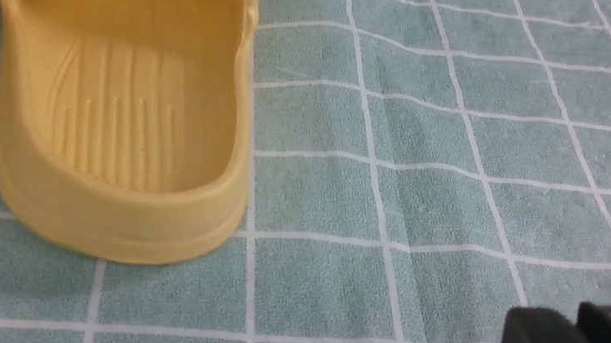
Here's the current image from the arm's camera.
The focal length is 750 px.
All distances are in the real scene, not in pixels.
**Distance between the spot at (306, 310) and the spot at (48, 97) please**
11.4 centimeters

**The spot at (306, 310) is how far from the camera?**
23.8 centimeters

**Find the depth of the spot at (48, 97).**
25.6 centimeters

